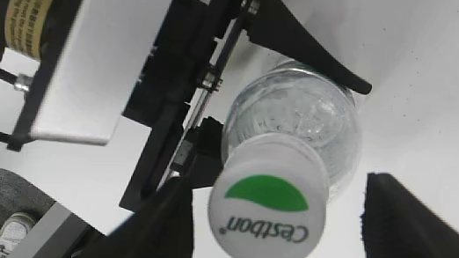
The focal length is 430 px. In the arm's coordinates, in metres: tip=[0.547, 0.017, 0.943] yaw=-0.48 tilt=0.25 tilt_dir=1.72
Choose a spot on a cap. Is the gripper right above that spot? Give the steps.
Cap: pixel (268, 202)
Where the gripper would land: (279, 207)
Gap right in the picture ~ -0.001 m
Gap up in the picture ~ 0.006 m
Picture right, in the arm's axes = (cos(yaw), sin(yaw)) = (cos(-0.48), sin(-0.48)) = (0.887, -0.462)
Picture up, in the arm's axes = (-sin(yaw), cos(yaw)) = (0.462, 0.887)
Move = gap right * picture right + gap up * picture up = -0.001 * (0.887, -0.462) + 0.006 * (0.462, 0.887) = (0.002, 0.006) m
New position = tip + move = (0.547, 0.017) + (0.002, 0.006) = (0.549, 0.023) m
Distance to move = sqrt(0.002**2 + 0.006**2) = 0.006 m
Lined up (within 0.02 m)? 0.006 < 0.02, so yes
